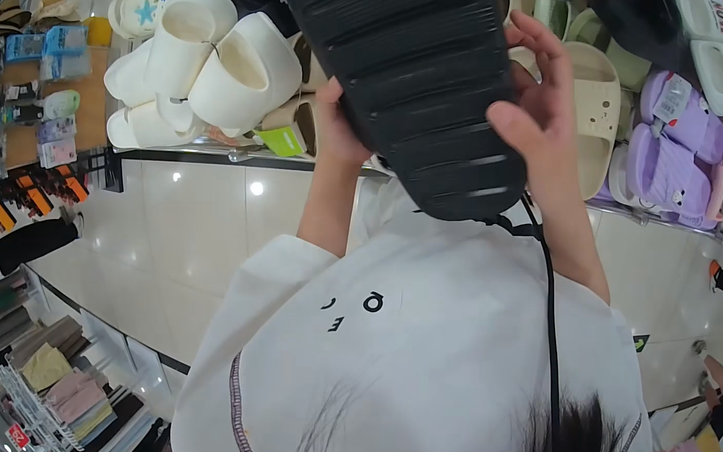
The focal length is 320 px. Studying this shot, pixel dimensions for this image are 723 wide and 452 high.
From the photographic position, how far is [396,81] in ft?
0.541

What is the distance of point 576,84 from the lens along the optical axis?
1.020ft

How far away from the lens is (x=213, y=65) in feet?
1.046

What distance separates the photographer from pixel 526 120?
14.8cm

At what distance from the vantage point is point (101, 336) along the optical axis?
6.928 ft

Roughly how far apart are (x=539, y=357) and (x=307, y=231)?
0.861 feet

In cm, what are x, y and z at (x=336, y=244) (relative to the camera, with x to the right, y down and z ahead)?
(-2.7, 2.1, 35.8)

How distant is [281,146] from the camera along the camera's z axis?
0.476 metres

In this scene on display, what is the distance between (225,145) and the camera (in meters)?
0.605

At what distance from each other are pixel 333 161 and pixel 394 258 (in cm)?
12.9

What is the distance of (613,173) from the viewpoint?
41.1 centimetres

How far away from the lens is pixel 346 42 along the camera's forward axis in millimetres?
155

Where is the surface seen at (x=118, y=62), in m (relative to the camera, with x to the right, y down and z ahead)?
(-0.468, -0.314, 0.423)

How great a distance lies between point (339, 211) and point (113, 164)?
2008mm

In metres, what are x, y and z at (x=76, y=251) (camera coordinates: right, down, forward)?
(-2.615, 0.266, 2.060)
